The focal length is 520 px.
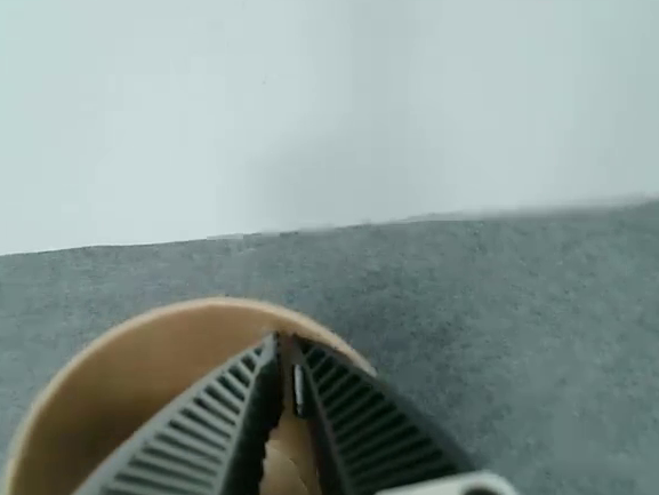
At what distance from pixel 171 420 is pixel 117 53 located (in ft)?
0.72

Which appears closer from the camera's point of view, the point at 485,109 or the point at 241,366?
the point at 241,366

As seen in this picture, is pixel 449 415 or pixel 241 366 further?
pixel 449 415

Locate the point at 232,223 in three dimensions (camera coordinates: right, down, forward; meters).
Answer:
(-0.057, -0.014, 0.306)

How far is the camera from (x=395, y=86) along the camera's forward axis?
279 mm

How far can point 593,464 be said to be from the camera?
23.9 cm

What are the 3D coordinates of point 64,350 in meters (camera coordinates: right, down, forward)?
(-0.143, 0.056, 0.280)

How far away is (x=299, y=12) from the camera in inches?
9.74

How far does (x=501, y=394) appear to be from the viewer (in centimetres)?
25.4

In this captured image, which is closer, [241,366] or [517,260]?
[241,366]

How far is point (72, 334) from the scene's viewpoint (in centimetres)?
28.5

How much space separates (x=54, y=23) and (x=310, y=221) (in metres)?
0.16

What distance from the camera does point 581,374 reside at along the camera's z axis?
0.26 m

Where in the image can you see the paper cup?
[130,383]

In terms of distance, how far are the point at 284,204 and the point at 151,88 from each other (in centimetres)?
9.3

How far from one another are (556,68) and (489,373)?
16.2 cm

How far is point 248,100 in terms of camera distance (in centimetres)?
27.5

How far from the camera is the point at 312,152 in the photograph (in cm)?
28.9
